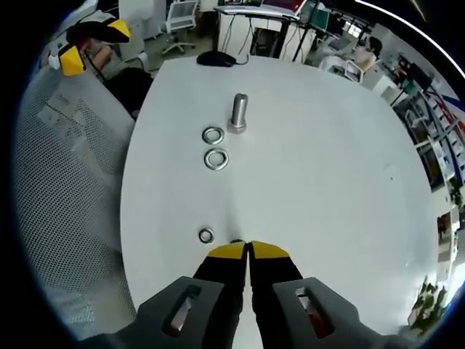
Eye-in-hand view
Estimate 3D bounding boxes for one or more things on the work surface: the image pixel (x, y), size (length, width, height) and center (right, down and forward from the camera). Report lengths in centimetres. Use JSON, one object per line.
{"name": "silver metal bolt", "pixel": [237, 124], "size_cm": [2.9, 2.0, 6.8], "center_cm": [0.8, -8.7, 21.7]}

